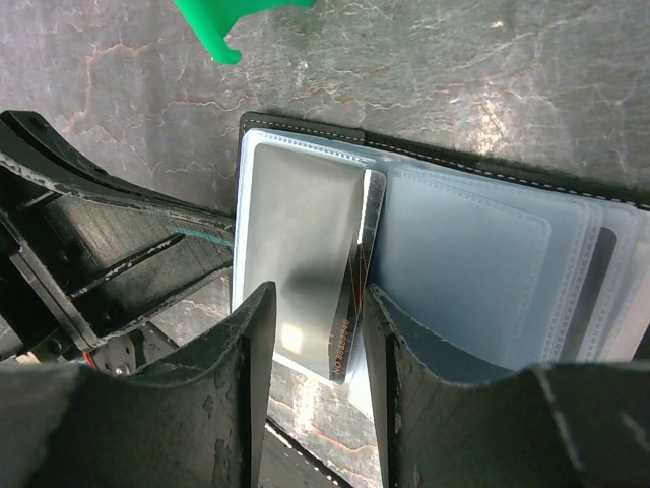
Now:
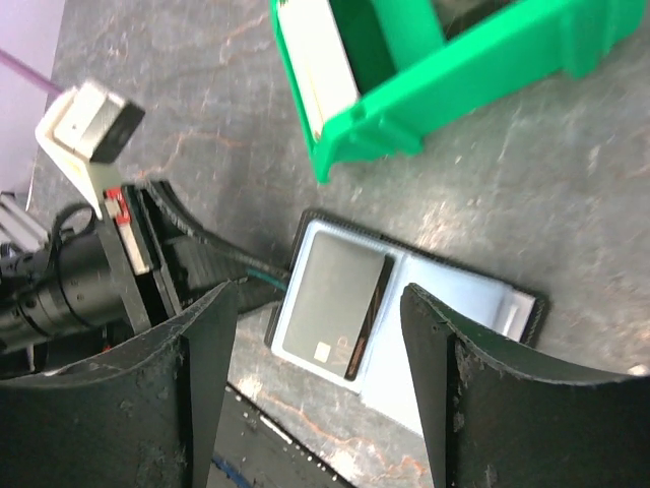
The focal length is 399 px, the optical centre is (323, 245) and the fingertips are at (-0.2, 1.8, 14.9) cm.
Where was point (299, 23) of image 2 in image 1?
out of view
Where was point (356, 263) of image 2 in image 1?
[319, 191]
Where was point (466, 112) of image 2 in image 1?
out of view
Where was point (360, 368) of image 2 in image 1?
[348, 365]
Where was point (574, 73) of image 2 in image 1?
out of view
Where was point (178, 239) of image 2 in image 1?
[45, 199]
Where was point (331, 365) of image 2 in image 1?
[308, 359]
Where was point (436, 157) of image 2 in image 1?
out of view
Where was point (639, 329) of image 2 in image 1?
out of view
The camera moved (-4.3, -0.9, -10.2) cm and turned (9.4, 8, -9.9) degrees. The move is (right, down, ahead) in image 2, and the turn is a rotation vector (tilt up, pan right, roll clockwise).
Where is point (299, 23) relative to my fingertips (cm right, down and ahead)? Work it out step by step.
Match in image 1: out of view, so can't triangulate
Estimated depth ≈ 21.9 cm
Right of the camera = (x - centre x) × depth / focal length = (299 - 323) × 21.9 / 399 = -1.3 cm
Down from the camera = (y - centre y) × depth / focal length = (23 - 245) × 21.9 / 399 = -12.2 cm
From the fingertips = (right, down, depth) - fingertips = (-1.3, -12.2, 21.9) - (-0.2, 1.8, 14.9) = (-1.1, -14.0, 7.0) cm
Between the fingers? no
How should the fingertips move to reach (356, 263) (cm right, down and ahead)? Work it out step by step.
Match in image 1: (319, 191)
Lens distortion: small
Without the rotation = (319, 191) rotated by (-9.4, -8, 9.9) degrees = (267, 252)
Shift in x = 267 - 356 = -89 px
Pixels from centre = 267 - 323 = -56 px
Depth = (focal length × move right - pixels from centre × move ahead) / shift = (399 × (-4.3) - (-56) × (-10.2)) / (-89) = (-1715.7 - 571.2) / (-89) = -2286.9 / (-89) = 25.7 cm
Right of the camera = (x - centre x) × depth / focal length = (356 - 323) × 25.7 / 399 = 2.1 cm
Down from the camera = (y - centre y) × depth / focal length = (263 - 245) × 25.7 / 399 = 1.2 cm
From the fingertips = (right, down, depth) - fingertips = (2.1, 1.2, 25.7) - (-0.2, 1.8, 14.9) = (2.3, -0.6, 10.8) cm
Between the fingers? no
